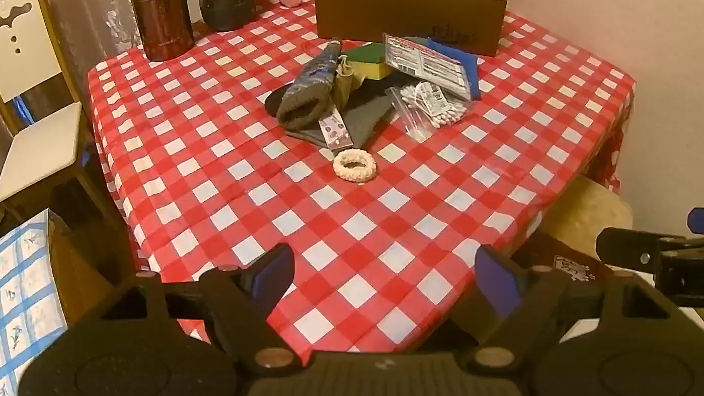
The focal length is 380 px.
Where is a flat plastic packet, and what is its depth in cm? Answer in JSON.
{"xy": [428, 66], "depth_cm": 53.7}
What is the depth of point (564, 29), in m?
0.729
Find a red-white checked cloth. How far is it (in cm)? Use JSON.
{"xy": [346, 222], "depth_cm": 40.3}
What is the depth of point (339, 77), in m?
0.480
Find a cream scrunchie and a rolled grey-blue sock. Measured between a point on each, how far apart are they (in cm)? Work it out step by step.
Cream scrunchie: pixel (354, 166), depth ~ 46.0 cm
Rolled grey-blue sock: pixel (308, 91), depth ~ 45.6 cm
Gap in the image plane ~ 11.0 cm
Depth gap = 46.0 - 45.6 = 0.4 cm
Distance = sqrt(gap in the image plane**2 + depth gap**2) = sqrt(11.0**2 + 0.4**2) = 11.0 cm
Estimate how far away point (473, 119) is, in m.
0.530
